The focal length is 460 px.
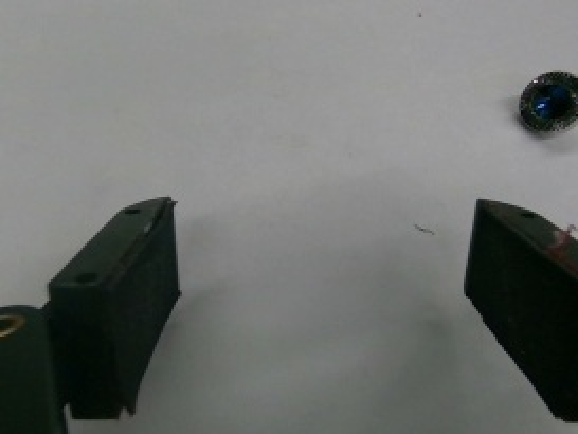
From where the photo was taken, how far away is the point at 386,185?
0.431 ft

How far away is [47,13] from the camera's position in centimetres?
16.4

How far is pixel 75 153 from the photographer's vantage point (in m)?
0.132

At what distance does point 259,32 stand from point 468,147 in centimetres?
8.3

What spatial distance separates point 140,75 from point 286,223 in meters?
0.074

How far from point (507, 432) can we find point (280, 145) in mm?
92

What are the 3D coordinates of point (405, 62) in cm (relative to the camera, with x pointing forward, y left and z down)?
(15.9, -4.1, -5.4)

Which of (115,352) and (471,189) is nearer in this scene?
(115,352)

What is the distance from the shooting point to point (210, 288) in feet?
0.370

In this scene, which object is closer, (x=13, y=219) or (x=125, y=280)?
(x=125, y=280)

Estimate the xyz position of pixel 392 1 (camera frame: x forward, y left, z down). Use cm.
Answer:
(17.8, -4.1, -8.5)

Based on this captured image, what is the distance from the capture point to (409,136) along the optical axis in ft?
0.464

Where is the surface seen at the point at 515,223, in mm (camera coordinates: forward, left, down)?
(84, -41, 1)

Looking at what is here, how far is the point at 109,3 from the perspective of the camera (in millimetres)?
169

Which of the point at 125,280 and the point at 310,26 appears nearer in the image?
the point at 125,280

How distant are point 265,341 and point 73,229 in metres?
0.058

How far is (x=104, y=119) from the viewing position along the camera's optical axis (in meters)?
0.139

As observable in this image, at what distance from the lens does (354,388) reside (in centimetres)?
10.2

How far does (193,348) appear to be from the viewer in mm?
105

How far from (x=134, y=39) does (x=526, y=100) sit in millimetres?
133

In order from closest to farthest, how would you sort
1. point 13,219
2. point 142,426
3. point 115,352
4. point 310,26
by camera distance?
point 115,352 < point 142,426 < point 13,219 < point 310,26

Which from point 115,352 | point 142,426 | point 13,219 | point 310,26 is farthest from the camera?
point 310,26

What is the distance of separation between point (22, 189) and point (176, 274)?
5.3 cm
